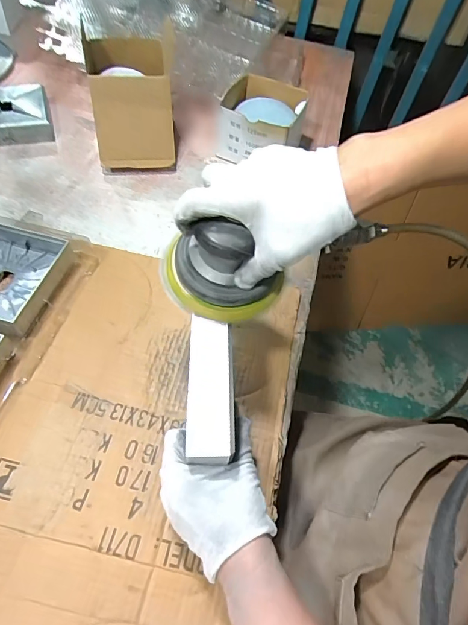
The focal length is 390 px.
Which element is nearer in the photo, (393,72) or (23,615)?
(23,615)

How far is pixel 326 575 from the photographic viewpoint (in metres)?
0.34

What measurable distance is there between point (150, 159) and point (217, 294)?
1.553 feet

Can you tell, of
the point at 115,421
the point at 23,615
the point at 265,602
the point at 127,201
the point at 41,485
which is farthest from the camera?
the point at 127,201

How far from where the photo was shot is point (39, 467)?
390 mm

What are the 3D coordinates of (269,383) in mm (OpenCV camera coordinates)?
(43, 86, 470)

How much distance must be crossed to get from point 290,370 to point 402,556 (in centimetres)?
23.0

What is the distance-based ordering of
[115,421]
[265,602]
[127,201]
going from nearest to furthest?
[265,602]
[115,421]
[127,201]

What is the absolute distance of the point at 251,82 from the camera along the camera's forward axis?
2.450 feet

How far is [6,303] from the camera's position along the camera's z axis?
48.6 centimetres

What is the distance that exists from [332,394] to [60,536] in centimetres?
101.4

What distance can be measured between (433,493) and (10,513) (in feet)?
1.25

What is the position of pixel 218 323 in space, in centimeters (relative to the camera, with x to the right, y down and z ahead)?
(-1.4, 1.0, 35.5)

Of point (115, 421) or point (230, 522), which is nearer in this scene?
point (230, 522)

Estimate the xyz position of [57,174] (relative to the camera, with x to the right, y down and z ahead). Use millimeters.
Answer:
(-310, -242, 680)

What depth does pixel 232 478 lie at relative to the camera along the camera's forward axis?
308 mm

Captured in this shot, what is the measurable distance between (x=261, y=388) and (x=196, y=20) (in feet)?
2.88

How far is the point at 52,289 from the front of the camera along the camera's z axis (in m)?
0.51

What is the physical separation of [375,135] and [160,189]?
1.551 ft

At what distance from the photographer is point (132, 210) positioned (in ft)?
2.10

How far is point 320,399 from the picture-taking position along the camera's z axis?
48.81 inches

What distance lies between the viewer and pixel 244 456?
33.0 cm

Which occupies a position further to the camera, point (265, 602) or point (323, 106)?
point (323, 106)
